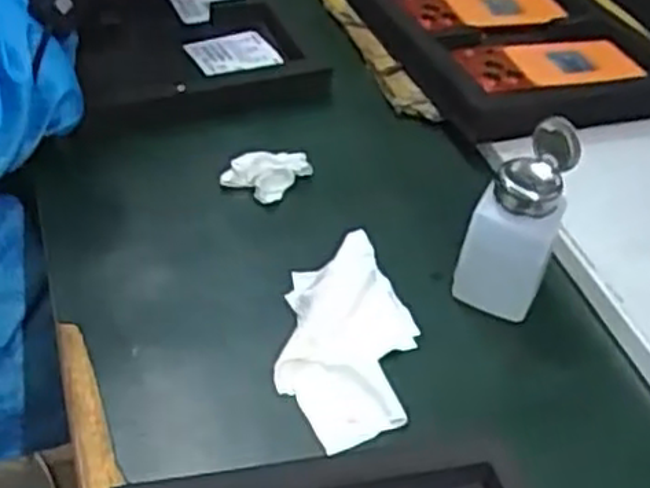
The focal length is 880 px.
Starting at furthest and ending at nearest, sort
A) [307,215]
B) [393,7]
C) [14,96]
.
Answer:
[393,7] > [307,215] > [14,96]

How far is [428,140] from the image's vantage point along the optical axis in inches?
28.79

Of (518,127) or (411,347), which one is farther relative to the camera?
(518,127)

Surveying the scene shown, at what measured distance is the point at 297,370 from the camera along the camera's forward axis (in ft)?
1.773

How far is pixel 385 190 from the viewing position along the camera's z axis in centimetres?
67.5

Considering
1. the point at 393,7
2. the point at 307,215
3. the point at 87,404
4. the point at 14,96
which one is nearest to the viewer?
the point at 87,404

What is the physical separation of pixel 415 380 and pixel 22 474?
89.6 cm

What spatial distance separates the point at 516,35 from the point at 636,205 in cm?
22.9

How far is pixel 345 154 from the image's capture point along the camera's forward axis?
69.4 centimetres

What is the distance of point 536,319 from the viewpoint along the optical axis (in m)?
0.595

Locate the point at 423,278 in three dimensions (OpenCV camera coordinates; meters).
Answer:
(0.069, 0.024, 0.618)

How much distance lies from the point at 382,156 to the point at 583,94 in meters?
0.174

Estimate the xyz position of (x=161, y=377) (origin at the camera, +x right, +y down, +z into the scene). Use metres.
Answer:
(-0.100, 0.081, 0.538)

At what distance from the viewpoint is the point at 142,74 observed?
2.427 ft

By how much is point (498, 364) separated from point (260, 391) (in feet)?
0.503

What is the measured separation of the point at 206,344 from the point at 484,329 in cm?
18.3

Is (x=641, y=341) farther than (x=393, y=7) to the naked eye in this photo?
No

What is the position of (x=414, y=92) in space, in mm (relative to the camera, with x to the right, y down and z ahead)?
(75, -128, 746)

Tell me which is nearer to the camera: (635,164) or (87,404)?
(87,404)

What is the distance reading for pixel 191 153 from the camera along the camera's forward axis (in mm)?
674

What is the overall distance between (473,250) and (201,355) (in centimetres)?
18.6

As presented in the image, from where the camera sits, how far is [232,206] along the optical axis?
64.9 cm

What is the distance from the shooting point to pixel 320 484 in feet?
1.520
